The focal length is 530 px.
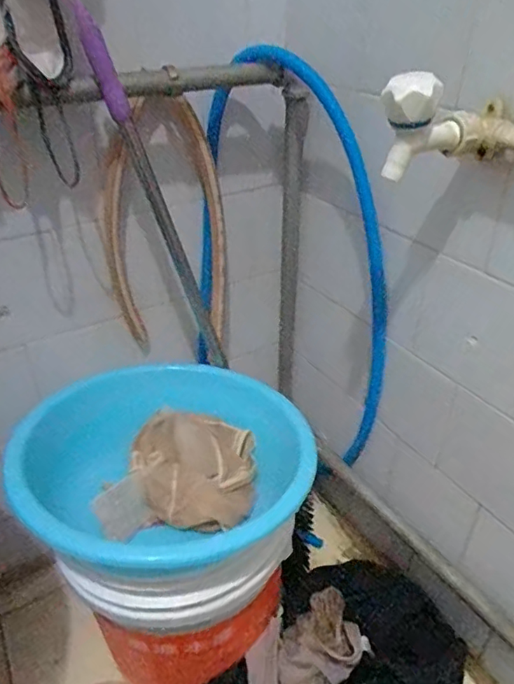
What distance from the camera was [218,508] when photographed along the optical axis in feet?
2.108

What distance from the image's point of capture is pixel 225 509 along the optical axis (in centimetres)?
64.4

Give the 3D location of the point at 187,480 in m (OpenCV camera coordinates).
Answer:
(-0.086, 0.170, 0.648)

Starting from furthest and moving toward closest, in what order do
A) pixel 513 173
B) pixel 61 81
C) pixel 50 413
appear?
pixel 50 413
pixel 61 81
pixel 513 173

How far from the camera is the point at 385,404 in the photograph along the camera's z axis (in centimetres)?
79.1

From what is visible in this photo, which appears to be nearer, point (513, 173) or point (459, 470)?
point (513, 173)

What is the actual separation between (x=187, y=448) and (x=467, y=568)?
417mm

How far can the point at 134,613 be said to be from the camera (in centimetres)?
56.4

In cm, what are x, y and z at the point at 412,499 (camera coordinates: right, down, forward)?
(23.6, 23.8, 79.8)

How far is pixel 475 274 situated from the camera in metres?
0.578

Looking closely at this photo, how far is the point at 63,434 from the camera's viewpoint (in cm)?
69.2

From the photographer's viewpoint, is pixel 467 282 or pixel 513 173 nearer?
pixel 513 173

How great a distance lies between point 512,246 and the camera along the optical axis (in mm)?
528

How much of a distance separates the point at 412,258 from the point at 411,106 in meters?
0.253

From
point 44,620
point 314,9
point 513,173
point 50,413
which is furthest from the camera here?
point 44,620

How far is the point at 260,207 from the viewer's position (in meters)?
0.841

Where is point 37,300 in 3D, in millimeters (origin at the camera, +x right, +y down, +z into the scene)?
(-301, -57, 724)

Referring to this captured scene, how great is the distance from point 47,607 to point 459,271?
860mm

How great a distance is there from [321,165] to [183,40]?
0.245 m

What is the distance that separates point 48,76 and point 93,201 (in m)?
0.170

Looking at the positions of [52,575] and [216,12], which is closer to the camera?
[216,12]

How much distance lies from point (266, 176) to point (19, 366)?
462 mm

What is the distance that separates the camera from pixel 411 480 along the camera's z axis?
79.0 centimetres
